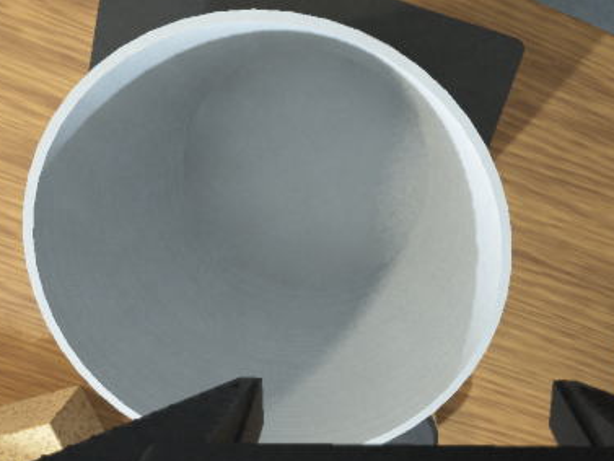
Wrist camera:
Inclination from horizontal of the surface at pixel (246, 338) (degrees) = 82
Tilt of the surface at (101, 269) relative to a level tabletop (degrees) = 87
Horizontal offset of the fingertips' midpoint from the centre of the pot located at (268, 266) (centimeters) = 6.0
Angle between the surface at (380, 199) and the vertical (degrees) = 90
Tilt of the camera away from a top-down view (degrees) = 21
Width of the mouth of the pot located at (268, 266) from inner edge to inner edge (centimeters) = 21.6
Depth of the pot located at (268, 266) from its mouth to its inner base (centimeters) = 16.5
